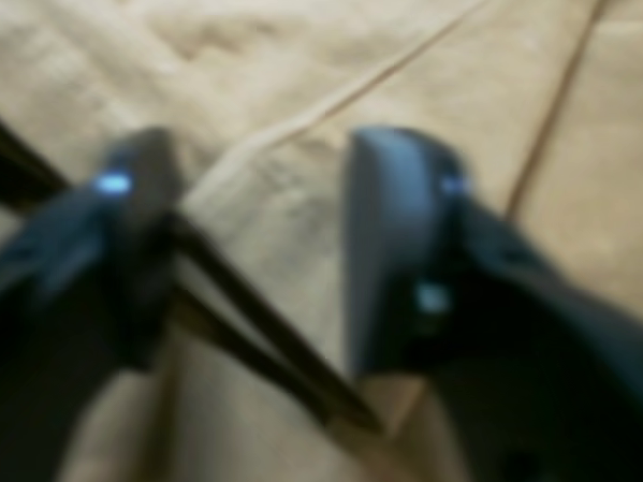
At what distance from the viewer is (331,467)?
0.119 metres

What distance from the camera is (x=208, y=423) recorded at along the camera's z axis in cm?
12.0

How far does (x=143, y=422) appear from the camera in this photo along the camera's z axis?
118 millimetres

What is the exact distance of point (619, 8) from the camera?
0.547 ft

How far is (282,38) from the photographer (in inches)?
5.70

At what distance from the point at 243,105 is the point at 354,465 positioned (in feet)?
0.272

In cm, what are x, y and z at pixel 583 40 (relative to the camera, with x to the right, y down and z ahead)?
(7.1, -5.5, 16.2)

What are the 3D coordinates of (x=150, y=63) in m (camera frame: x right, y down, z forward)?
(-0.038, -0.040, 0.125)

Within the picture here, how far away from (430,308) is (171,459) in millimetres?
66

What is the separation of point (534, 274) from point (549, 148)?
0.084 meters

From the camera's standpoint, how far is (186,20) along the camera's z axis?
5.55 inches

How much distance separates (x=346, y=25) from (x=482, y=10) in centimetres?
3.3

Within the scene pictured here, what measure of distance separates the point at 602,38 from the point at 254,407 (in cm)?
13.4

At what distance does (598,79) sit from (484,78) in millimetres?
44

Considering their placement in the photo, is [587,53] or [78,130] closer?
[78,130]

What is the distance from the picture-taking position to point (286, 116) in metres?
0.138

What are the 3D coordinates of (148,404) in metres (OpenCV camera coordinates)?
(-0.035, 0.033, 0.118)

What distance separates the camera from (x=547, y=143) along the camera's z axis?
0.499ft

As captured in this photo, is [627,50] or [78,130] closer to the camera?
[78,130]

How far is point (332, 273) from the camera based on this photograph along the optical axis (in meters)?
0.109
